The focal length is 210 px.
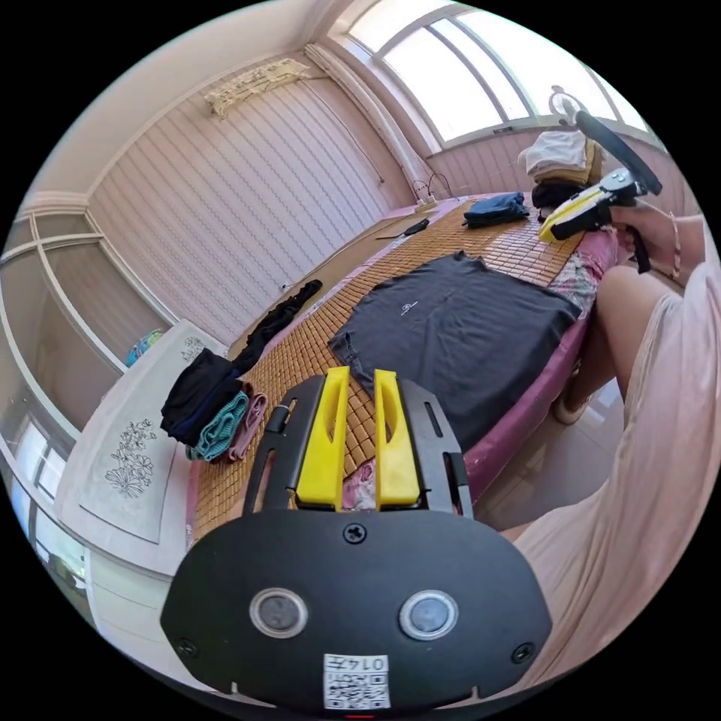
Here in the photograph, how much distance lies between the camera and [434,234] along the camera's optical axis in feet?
3.094

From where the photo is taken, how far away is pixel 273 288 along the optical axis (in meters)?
2.002

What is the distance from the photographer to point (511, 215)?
61.6cm

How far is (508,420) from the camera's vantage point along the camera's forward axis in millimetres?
324

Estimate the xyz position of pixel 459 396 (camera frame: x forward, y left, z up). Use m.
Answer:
(0.372, -0.183, -0.053)

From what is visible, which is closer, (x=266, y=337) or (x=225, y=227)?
(x=266, y=337)

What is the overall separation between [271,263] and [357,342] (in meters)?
1.795

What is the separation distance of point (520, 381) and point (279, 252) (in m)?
2.243

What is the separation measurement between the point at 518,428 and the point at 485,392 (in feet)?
0.340

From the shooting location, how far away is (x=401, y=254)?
989mm

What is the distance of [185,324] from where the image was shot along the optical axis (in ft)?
5.428

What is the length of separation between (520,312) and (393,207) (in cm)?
236.6

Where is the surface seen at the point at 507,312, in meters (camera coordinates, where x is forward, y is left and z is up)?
(0.413, -0.337, 0.130)

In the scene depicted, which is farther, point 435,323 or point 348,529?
point 435,323

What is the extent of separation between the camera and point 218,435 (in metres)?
0.581

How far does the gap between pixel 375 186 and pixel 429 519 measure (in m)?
2.721

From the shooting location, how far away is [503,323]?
403mm

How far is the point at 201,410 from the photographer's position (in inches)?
22.66

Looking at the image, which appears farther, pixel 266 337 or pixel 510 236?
pixel 266 337

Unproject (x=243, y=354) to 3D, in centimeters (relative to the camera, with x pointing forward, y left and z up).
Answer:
(119.1, 73.6, 8.6)

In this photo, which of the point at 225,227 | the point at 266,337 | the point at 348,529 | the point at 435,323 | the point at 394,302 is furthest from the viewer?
the point at 225,227

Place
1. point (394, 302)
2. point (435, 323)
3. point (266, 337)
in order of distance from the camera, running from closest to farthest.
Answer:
1. point (435, 323)
2. point (394, 302)
3. point (266, 337)

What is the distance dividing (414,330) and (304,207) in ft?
6.714
